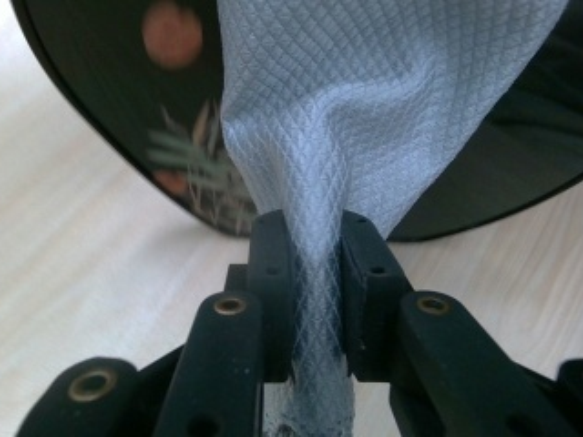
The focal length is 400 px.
Comparing the surface at (536, 113) with the quilted cloth at pixel (341, 110), the nearer to the camera is the quilted cloth at pixel (341, 110).
Of the two, the surface at (17, 30) and the tray at pixel (112, 110), the farther is the surface at (17, 30).
Compared with the surface at (310, 157), the surface at (13, 257) is farther from the lens by 0.100 m.
The surface at (170, 266) appears at a camera distance of 0.192 m.
The 3D distance between the quilted cloth at pixel (341, 110) and the surface at (263, 33) comes to 0.022 m.
